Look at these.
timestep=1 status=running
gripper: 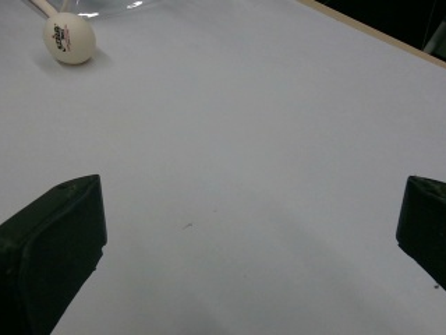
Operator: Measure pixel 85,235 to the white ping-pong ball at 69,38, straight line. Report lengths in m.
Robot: Estimated: 0.218 meters.
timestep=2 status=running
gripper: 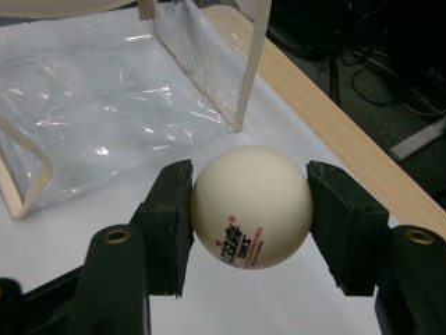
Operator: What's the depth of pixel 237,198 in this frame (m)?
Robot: Approximately 0.071 meters.
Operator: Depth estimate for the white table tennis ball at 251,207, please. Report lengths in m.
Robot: It's about 0.069 meters away.
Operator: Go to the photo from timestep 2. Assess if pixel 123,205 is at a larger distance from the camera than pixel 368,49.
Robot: no
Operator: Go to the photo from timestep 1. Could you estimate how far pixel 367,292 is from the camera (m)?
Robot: Somewhere near 0.162 meters.
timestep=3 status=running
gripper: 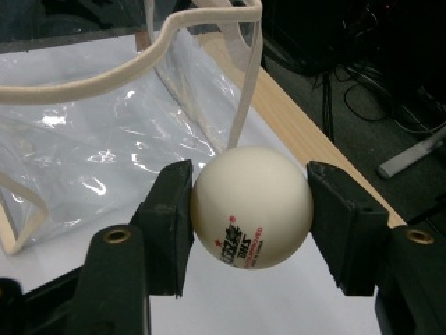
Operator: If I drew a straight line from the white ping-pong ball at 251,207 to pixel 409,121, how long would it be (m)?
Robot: Around 1.808 meters.
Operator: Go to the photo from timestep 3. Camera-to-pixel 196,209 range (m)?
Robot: It's 0.081 meters away.
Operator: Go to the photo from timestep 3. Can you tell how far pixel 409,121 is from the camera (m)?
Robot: I'd say 1.575 meters.
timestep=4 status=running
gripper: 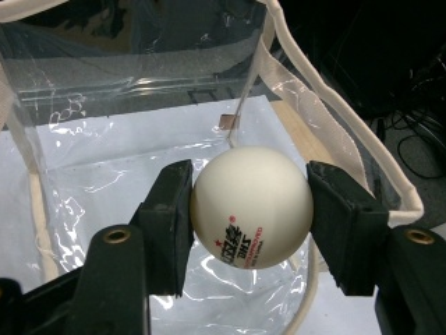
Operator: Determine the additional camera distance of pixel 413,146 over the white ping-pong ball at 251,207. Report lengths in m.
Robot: Something like 1.443 meters.
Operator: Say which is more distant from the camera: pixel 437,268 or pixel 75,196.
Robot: I'd go with pixel 75,196.
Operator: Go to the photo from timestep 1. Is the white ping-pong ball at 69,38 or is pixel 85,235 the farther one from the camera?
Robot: The white ping-pong ball at 69,38 is deeper.
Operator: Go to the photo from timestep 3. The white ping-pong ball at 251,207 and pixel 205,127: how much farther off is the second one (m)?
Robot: Pixel 205,127 is farther by 0.332 meters.
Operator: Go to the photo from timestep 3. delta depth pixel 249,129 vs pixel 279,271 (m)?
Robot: That's about 0.105 meters.
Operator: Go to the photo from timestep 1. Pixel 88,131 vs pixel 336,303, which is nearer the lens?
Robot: Looks like pixel 336,303.
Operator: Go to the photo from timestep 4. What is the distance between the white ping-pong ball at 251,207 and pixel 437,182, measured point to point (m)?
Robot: Approximately 1.678 meters.
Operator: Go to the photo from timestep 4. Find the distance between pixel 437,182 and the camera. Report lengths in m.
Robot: About 1.413 meters.
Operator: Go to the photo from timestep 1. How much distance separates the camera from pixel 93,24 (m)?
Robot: 0.314 meters, roughly.
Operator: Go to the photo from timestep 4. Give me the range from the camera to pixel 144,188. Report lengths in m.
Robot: 0.353 meters, roughly.
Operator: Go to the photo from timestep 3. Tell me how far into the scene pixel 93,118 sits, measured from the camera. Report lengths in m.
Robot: Its depth is about 0.371 meters.
